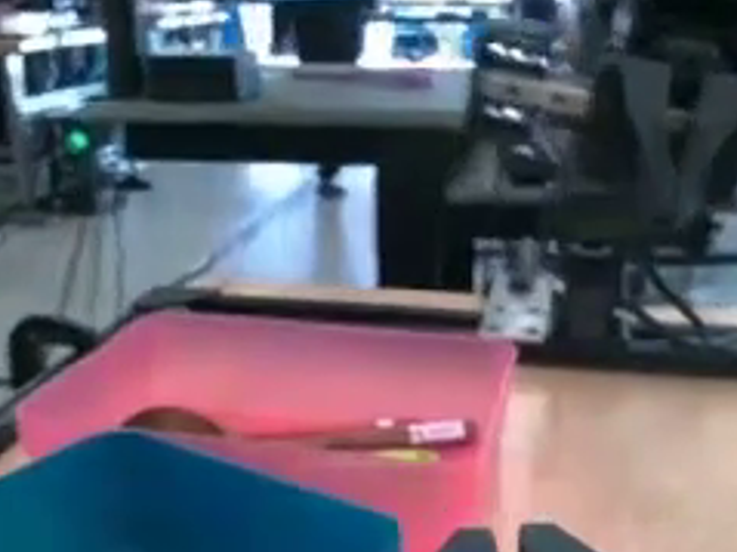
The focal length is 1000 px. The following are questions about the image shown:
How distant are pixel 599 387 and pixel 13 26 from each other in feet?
15.13

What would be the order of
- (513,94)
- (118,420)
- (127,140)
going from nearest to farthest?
(513,94)
(118,420)
(127,140)

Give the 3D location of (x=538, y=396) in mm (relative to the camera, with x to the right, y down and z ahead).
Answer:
(124, 88, 719)

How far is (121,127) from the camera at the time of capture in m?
1.20

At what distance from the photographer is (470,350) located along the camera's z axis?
657 millimetres

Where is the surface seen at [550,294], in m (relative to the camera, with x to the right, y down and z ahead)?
(0.145, 0.016, 0.796)

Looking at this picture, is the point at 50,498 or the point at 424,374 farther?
the point at 424,374

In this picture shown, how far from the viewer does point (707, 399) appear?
710 mm

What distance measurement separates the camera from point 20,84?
15.649 feet

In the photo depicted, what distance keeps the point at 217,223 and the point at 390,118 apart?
10.850 ft

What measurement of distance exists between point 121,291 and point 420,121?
273.7cm

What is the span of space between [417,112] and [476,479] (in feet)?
2.20

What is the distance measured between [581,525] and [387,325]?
0.34m

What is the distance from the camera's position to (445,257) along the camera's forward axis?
1.15 meters

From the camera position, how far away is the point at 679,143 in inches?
16.17

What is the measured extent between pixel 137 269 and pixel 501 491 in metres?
3.38

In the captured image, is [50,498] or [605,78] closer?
[605,78]

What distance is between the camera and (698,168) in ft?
1.29

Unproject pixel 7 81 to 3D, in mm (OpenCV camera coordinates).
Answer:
(-1640, -872, 4730)

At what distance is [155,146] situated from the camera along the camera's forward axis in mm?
1196

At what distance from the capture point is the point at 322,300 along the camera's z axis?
899 millimetres

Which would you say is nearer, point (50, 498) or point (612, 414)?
point (50, 498)

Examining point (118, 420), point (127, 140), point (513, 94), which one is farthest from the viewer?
point (127, 140)
